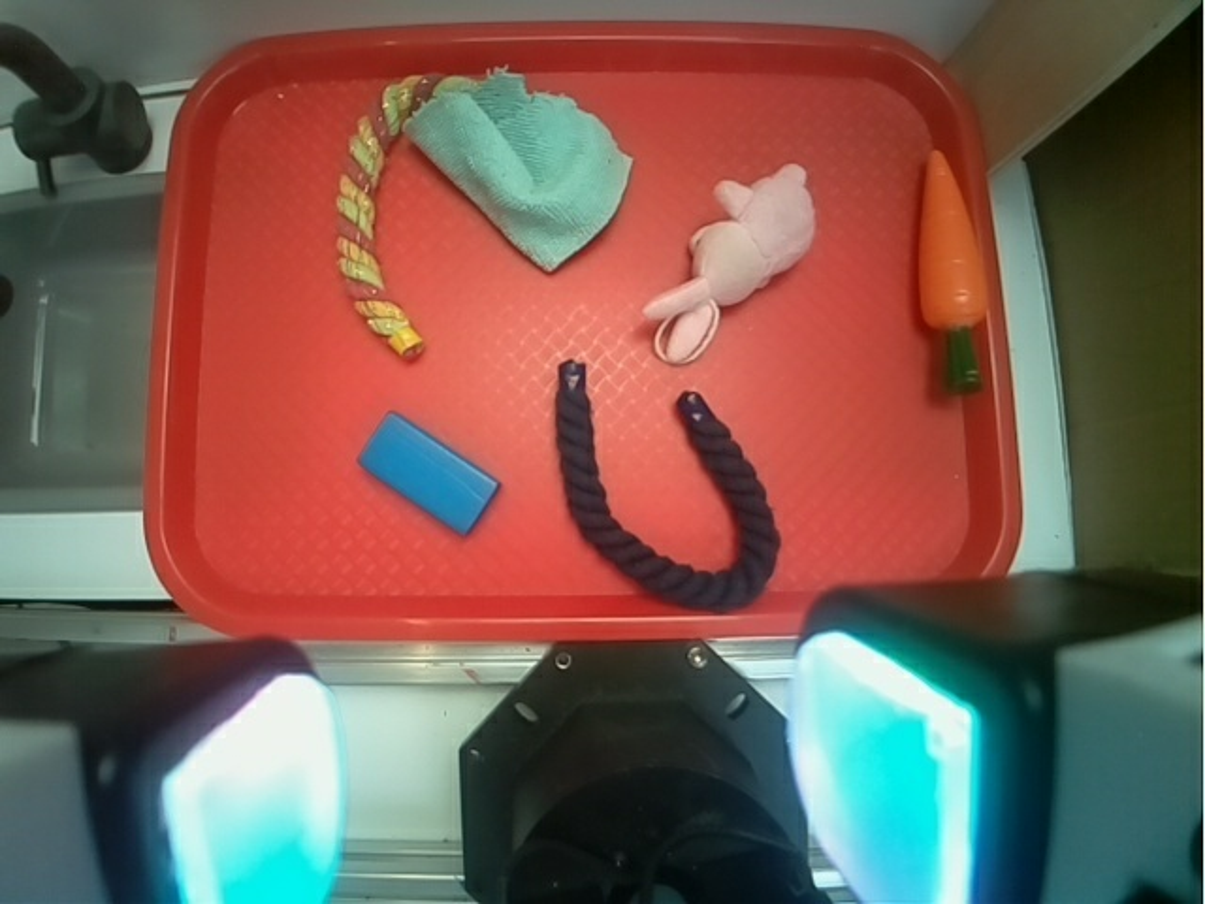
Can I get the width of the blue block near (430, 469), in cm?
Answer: 2.8 cm
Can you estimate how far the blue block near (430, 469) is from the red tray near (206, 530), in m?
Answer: 0.115 m
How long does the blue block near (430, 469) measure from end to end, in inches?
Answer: 2.4 in
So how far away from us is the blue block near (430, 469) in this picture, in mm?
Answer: 274 mm
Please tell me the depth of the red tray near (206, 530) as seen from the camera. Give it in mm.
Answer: 287 mm
